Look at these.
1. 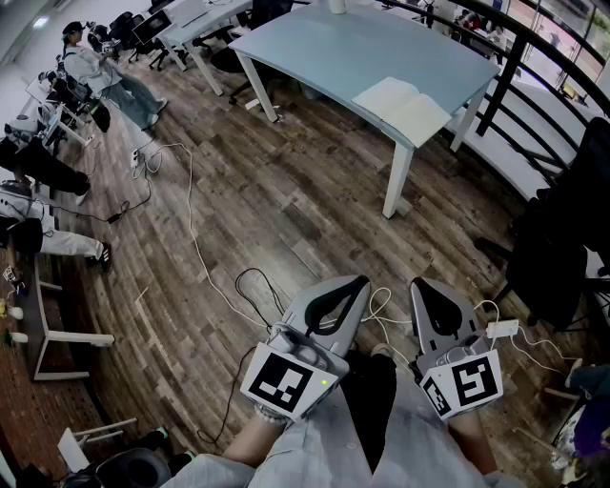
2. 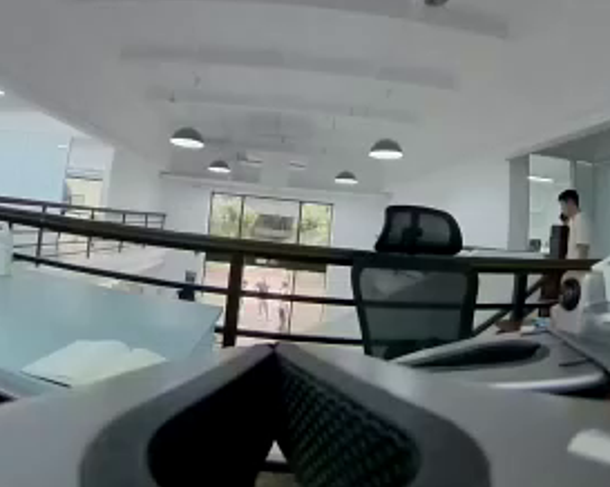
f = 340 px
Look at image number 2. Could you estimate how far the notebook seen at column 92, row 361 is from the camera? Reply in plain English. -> 0.7 meters, roughly.
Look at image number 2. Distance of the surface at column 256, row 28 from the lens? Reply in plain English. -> Looks like 3.9 meters.
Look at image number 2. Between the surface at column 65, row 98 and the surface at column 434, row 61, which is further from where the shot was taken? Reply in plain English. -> The surface at column 434, row 61, by depth.
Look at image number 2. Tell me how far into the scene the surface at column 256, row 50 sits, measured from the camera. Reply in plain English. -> Estimated at 4.5 meters.
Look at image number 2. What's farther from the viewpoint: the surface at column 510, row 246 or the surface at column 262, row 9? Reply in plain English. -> Looks like the surface at column 510, row 246.
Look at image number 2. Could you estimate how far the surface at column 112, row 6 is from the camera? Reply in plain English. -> It's roughly 3.3 meters from the lens.
